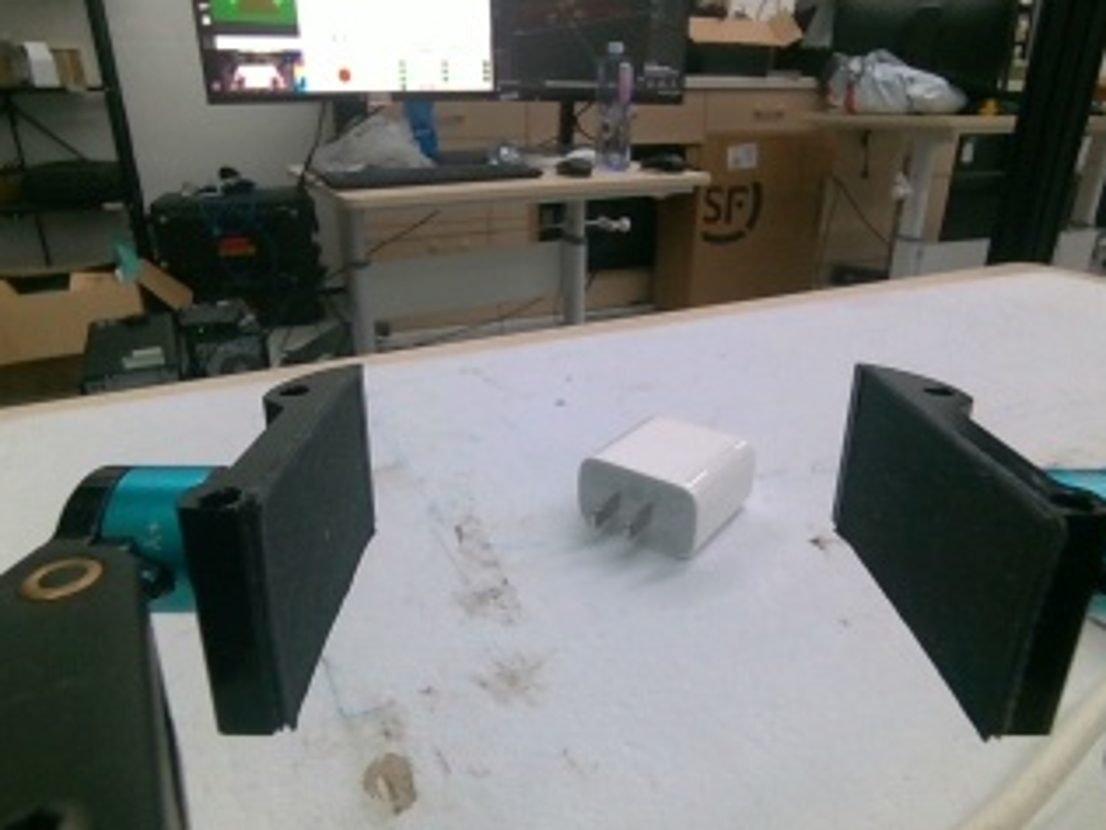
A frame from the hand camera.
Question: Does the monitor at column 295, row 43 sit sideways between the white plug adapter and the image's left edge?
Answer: Yes

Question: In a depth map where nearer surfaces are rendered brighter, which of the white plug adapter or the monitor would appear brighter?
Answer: The white plug adapter

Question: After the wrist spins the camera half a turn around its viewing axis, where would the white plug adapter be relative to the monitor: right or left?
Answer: Left

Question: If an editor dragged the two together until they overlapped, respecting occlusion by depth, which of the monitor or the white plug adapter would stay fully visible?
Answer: The white plug adapter

